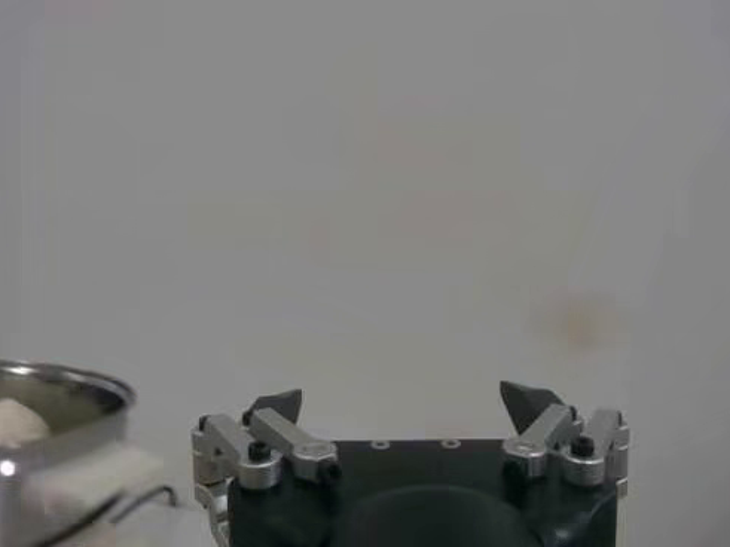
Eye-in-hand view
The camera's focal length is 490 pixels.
- Need depth of the surface at (55,40) from the camera. Answer in inches. Answer in JSON.
- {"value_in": 30}
- Need depth of the surface at (192,342) from the camera. Answer in inches. Answer in JSON.
- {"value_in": 28}
- Need depth of the surface at (513,289) from the camera. Answer in inches. Answer in JSON.
- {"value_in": 24}
- Need depth of the surface at (663,144) from the camera. Answer in inches. Answer in JSON.
- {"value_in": 23}
